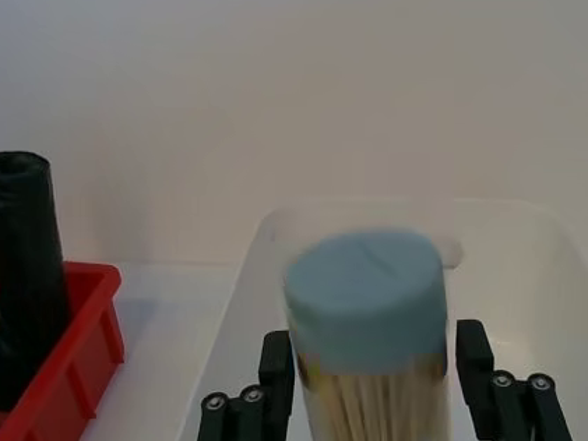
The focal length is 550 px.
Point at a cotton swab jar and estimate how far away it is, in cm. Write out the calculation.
Position in the image: (366, 292)
Endpoints: (297, 351), (444, 338)
Apparent size = √((444 - 297)² + (351 - 338)²) = 148 px
Actual size ≈ 3.8 cm
Distance from the camera = focal length · actual size / apparent size = 550 · 3.8 / 148 = 14.1 cm
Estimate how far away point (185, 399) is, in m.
0.370
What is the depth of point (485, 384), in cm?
14.2
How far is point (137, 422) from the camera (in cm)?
35.6
